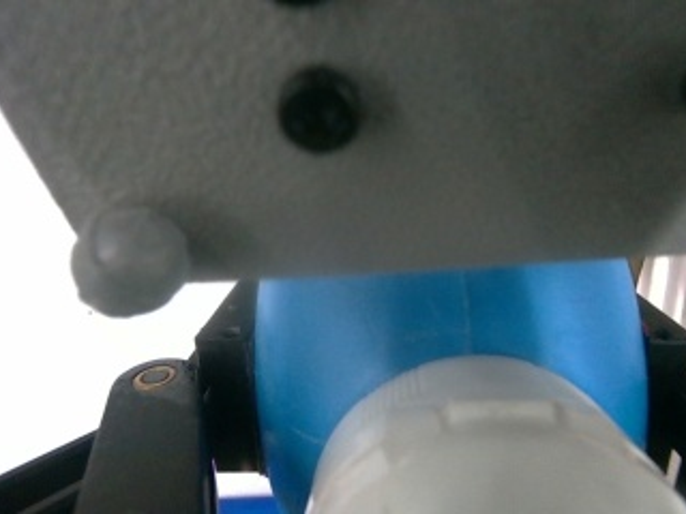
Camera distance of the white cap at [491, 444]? 4.9 cm
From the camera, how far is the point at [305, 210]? 4.6 cm
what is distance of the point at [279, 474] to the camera 7.4 cm
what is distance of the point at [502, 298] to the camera 6.4 cm
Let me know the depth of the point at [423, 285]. 6.4 cm
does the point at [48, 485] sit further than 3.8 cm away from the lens Yes
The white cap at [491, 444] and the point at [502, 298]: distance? 2.1 cm
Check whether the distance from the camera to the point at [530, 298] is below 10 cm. Yes
